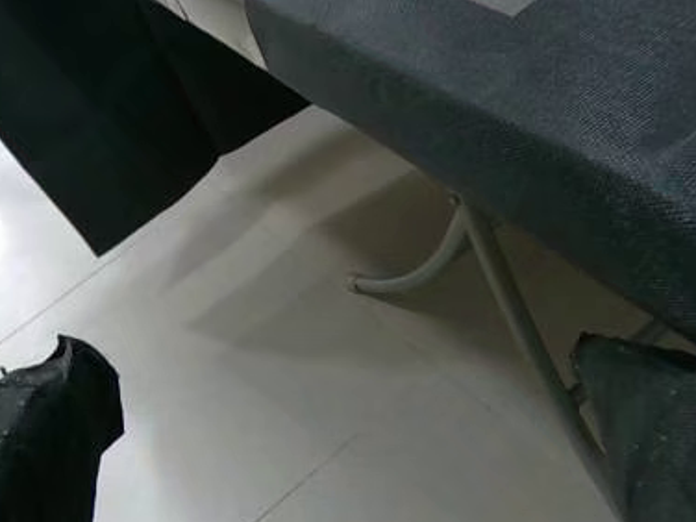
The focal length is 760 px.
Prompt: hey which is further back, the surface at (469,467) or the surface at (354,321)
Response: the surface at (354,321)

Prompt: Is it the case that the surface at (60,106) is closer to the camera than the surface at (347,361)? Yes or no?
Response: yes

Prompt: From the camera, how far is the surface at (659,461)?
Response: 0.083 m

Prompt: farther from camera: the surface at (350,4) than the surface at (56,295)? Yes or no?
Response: no

